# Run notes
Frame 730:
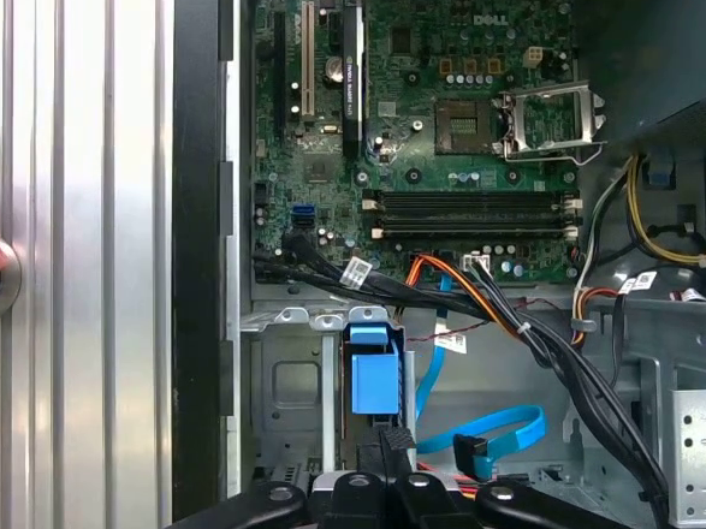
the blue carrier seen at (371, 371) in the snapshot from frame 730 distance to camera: 21.4 cm.
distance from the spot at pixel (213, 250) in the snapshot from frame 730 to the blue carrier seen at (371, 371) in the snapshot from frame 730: 8.6 cm.
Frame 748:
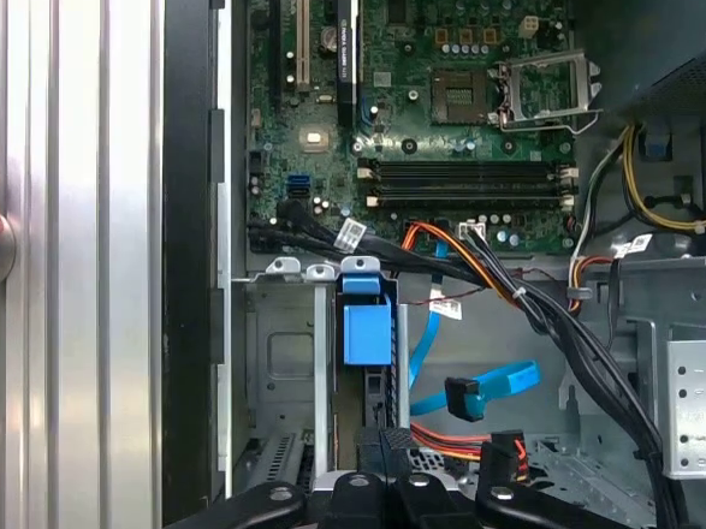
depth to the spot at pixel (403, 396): 22.1 cm.
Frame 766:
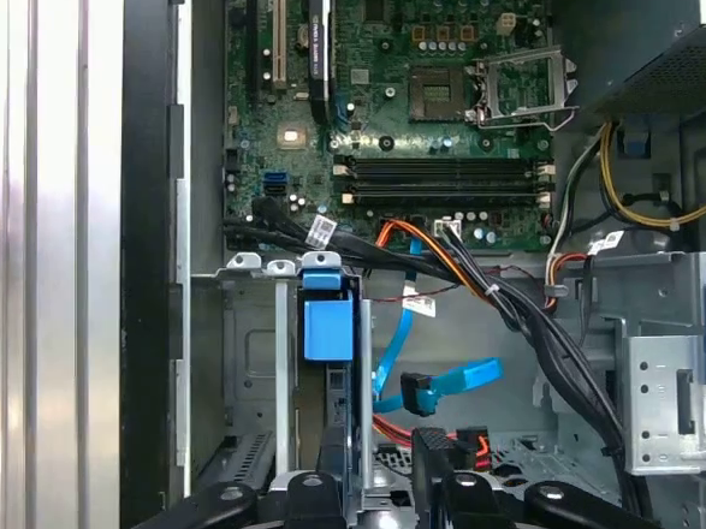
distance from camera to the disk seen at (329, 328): 21.1 cm.
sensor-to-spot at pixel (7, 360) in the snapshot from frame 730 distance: 36.4 cm.
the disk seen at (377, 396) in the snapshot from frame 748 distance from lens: 21.5 cm.
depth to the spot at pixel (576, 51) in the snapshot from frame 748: 33.8 cm.
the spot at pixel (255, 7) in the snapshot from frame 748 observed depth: 35.9 cm.
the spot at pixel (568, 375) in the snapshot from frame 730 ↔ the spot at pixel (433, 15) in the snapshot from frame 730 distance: 27.8 cm.
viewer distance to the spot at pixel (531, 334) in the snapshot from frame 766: 28.2 cm.
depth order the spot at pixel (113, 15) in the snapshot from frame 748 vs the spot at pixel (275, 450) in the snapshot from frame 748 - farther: The spot at pixel (113, 15) in the snapshot from frame 748.
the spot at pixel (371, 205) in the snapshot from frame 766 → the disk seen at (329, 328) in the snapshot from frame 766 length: 15.9 cm.
